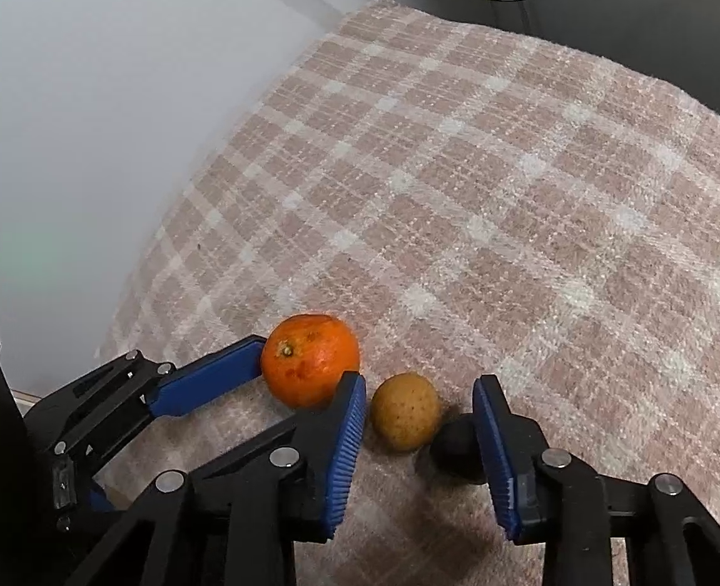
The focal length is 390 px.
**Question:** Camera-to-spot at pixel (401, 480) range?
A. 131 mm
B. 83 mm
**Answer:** A.

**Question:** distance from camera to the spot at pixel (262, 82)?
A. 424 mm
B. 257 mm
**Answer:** B.

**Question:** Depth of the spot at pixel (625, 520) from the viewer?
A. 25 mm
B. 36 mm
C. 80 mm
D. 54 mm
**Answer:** D.

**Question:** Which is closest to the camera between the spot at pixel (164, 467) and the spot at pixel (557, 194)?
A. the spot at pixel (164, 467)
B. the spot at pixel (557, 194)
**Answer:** B.

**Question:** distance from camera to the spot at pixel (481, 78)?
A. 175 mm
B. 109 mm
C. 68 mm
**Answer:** A.

